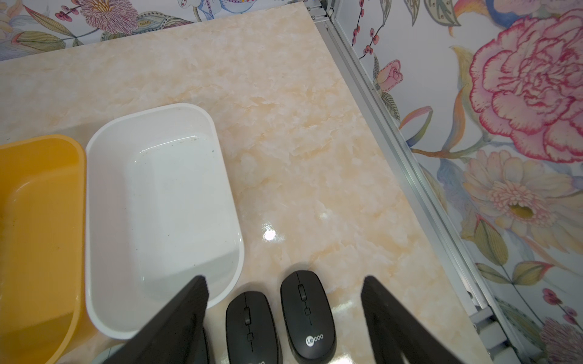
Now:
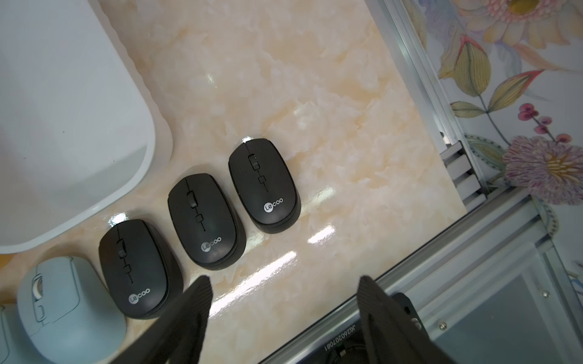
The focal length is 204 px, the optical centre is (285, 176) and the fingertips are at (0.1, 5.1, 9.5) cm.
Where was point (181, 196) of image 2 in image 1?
[238, 310]
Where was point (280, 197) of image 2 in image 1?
[321, 332]
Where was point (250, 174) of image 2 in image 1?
[298, 303]
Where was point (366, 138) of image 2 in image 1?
[398, 287]
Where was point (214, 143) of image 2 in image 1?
[271, 265]
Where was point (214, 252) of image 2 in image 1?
out of view
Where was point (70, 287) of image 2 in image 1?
out of view
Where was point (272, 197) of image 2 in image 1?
[314, 331]
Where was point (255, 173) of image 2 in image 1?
[302, 303]
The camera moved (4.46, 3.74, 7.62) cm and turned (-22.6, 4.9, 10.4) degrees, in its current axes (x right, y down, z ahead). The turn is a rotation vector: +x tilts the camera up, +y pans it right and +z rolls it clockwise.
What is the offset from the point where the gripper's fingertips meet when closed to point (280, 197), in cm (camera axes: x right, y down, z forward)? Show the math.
In image 1: (321, 332)
Lens distortion: small
With the camera's turn undone = (321, 332) rotated by (22.6, -4.9, -10.4) degrees = (314, 224)
Disparity in x = 314 - 280 = 34 px
Pixels from centre = 314 - 285 = 29 px
Depth = (focal length * move right - pixels from centre * move ahead) / disparity = (204 * 4.46 - 29 * 7.62) / 34 = (909.84 - 220.98) / 34 = 688.86 / 34 = 20.3 cm
Right of the camera ≈ -0.5 cm
Down from the camera ≈ 1.9 cm
Offset = (right, down, depth) - fingertips = (-0.5, 1.9, 20.3) - (0.1, 5.1, 9.5) = (-0.6, -3.2, 10.8) cm
Between the fingers? no
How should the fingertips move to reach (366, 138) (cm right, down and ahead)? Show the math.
In image 1: (398, 287)
Lens distortion: small, but non-square pixels can throw off triangulation
Depth ≈ 24.8 cm
Right of the camera ≈ 9.8 cm
Down from the camera ≈ -4.3 cm
Offset = (right, down, depth) - fingertips = (9.8, -4.3, 24.8) - (0.1, 5.1, 9.5) = (9.7, -9.4, 15.3) cm
Between the fingers? no
